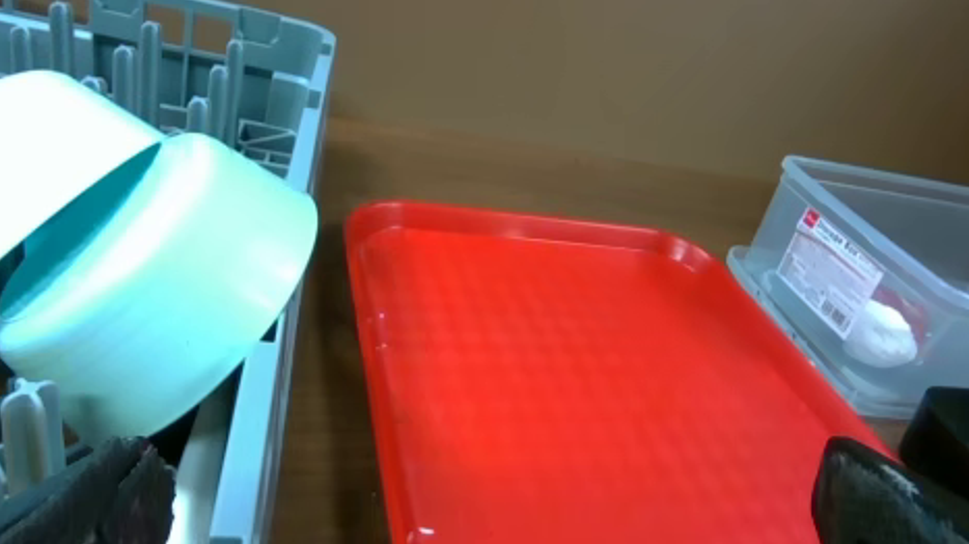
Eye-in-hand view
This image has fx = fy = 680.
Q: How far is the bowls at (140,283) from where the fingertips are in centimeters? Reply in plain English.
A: Distance from the fingertips to the bowls at (140,283): 14.2 centimeters.
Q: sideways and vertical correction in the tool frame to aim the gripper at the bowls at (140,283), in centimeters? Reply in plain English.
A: Move the gripper 10.2 centimeters left and 2.6 centimeters down.
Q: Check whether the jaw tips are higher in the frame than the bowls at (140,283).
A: No.
